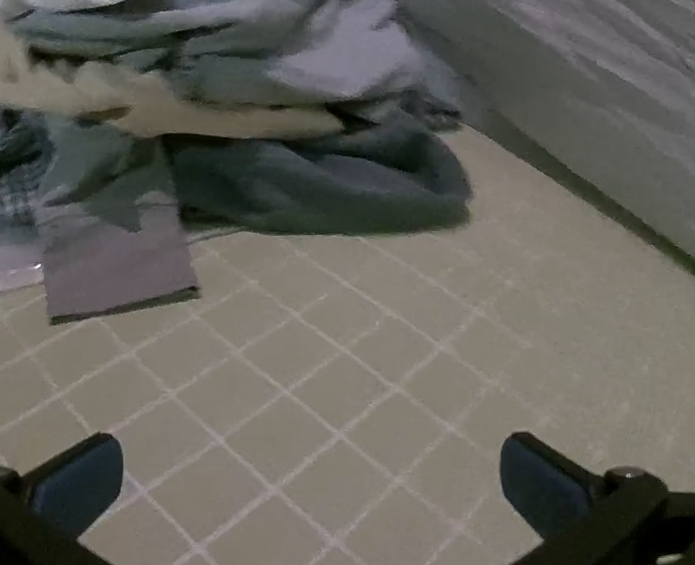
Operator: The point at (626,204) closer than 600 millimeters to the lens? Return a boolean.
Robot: True
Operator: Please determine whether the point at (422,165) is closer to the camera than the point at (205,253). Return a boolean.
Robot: False
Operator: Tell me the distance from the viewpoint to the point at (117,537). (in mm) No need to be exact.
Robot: 226
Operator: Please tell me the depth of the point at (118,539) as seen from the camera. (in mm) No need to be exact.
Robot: 225
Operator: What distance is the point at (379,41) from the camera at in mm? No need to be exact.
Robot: 464
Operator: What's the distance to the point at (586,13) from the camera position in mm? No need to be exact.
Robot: 429
